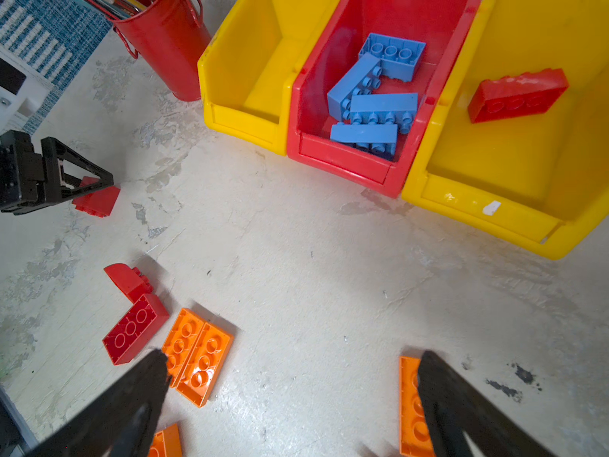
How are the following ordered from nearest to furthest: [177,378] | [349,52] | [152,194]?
[177,378]
[349,52]
[152,194]

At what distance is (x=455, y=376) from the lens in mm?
82

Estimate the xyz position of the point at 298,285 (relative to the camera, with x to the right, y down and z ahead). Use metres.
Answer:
(-0.007, 0.054, 0.262)

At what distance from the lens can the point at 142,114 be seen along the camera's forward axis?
1.265 ft

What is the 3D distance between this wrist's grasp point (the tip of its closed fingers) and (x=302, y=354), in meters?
0.161

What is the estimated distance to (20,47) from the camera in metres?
0.427

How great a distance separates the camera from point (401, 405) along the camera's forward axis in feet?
0.678

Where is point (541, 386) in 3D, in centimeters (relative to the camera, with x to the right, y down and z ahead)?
(17.7, 11.1, 20.4)

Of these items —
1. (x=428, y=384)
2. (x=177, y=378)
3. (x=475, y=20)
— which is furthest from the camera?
(x=177, y=378)

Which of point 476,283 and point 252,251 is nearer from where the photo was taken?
point 476,283

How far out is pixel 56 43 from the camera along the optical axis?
1.523 feet

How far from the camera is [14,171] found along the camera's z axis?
0.768 ft

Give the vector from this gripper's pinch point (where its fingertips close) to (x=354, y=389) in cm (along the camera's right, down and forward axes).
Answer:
(4.8, 8.1, 13.3)

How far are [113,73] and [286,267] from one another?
0.462 m

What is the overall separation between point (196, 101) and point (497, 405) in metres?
0.458

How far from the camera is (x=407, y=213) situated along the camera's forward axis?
25.9 centimetres

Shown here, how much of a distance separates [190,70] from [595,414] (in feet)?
1.632

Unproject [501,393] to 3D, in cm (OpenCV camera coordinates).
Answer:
(15.1, 11.9, 20.7)

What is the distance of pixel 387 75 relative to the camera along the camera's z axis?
29.5cm

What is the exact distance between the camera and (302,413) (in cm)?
23.1

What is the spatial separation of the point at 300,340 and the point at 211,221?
164 millimetres

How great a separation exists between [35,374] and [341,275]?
1.265 ft

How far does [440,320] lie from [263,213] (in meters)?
0.198

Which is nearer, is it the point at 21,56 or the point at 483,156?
the point at 483,156

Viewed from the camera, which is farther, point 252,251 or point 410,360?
point 252,251

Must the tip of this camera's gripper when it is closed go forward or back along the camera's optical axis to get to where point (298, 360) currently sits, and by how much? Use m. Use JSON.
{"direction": "forward", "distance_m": 0.148}

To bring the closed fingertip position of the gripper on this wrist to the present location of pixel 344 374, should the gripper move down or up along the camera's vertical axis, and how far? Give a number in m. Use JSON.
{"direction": "down", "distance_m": 0.072}
